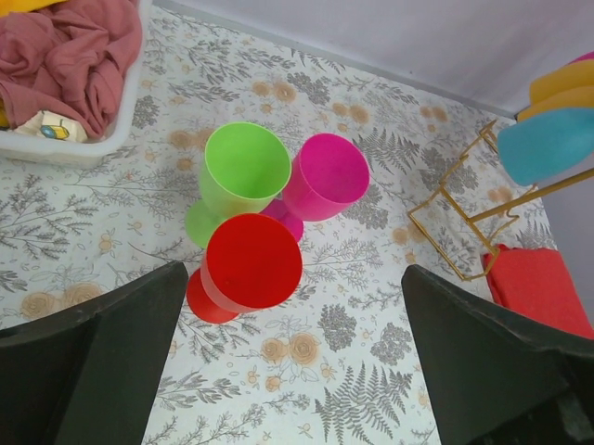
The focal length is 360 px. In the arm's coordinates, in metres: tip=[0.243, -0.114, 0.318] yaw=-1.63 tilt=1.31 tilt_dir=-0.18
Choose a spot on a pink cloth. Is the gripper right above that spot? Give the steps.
Pink cloth: pixel (69, 53)
Spot straight below the gripper: (183, 343)
Error right in the image: about -0.161 m
Error up in the image: about 0.261 m
Image right, in the arm's axes = (cos(yaw), sin(yaw)) = (cos(-1.63), sin(-1.63)) = (-0.059, -0.998)
Image up, in the arm's axes = (-sin(yaw), cos(yaw)) = (0.998, -0.059)
Move = error right * image right + error up * image up = -0.161 * (-0.059, -0.998) + 0.261 * (0.998, -0.059) = (0.270, 0.145) m
Target = tip + move = (0.243, -0.114) + (0.270, 0.145) = (0.513, 0.031) m
Length of the move = sqrt(0.270^2 + 0.145^2) = 0.306 m
Lined up (within 0.02 m)? 0.306 >= 0.02, so no
